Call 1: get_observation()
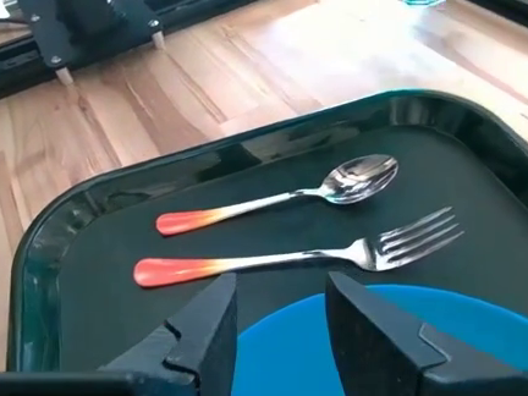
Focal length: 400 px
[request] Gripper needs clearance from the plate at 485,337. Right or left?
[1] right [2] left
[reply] 2
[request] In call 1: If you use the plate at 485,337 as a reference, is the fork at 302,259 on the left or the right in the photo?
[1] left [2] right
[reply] 1
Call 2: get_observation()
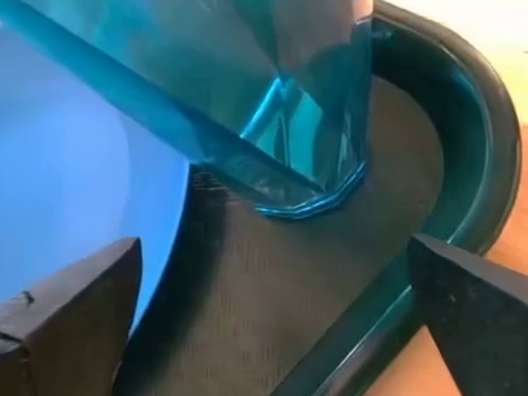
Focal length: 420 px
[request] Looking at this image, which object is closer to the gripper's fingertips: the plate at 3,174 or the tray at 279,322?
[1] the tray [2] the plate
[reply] 1
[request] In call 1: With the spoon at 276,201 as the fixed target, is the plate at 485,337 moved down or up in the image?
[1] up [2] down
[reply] 1
